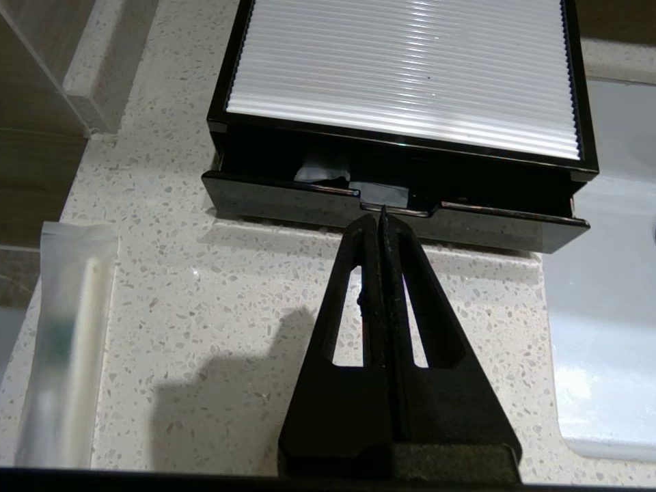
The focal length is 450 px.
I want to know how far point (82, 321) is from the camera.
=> 247 mm
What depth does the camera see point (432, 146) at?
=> 237 mm
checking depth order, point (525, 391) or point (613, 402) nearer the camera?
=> Point (525, 391)
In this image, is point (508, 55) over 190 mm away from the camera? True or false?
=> True
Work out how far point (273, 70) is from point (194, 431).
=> 204 mm
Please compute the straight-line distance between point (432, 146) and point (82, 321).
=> 213 mm
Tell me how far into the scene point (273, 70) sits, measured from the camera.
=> 254 mm
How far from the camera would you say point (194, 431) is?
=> 238 mm
